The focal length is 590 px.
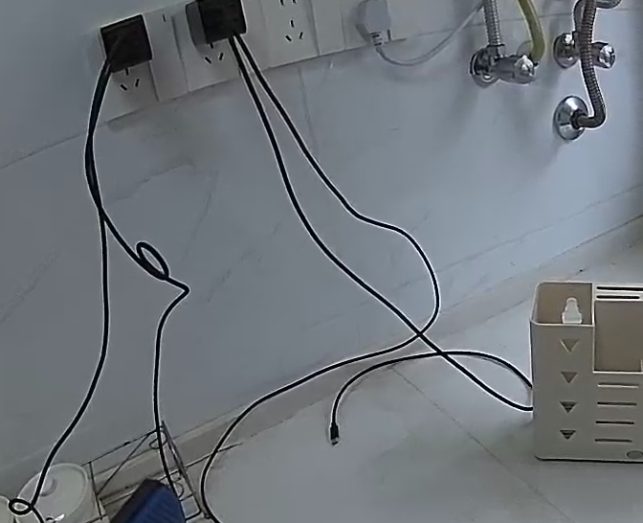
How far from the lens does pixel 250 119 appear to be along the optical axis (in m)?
0.599

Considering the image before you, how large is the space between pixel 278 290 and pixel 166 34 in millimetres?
312

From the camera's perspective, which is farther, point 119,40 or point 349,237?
point 349,237

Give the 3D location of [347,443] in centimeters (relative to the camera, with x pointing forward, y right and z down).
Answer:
(65.0, 2.7, 20.7)

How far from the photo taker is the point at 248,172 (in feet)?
2.026

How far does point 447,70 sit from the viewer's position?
0.670 meters

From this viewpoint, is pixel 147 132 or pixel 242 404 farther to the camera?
pixel 242 404

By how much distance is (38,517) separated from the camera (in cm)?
50.8

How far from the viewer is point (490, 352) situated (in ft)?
2.410

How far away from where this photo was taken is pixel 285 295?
0.683 m

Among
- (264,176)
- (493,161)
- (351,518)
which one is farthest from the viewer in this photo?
(493,161)

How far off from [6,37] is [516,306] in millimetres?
733

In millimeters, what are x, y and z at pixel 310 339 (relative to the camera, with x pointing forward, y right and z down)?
(715, -14, 94)

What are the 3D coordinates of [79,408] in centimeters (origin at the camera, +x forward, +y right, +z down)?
(61.4, -27.9, 15.7)

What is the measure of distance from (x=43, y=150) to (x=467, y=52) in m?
0.490

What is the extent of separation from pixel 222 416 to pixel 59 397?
20.2 centimetres

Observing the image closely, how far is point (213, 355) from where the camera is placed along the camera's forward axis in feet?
2.189

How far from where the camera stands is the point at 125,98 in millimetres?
534

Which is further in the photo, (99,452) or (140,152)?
(99,452)

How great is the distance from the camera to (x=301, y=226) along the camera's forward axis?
663mm

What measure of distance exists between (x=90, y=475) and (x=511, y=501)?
0.473 meters

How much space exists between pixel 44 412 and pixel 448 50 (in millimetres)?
623

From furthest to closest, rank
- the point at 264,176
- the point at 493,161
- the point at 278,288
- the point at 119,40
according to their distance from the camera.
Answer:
1. the point at 493,161
2. the point at 278,288
3. the point at 264,176
4. the point at 119,40
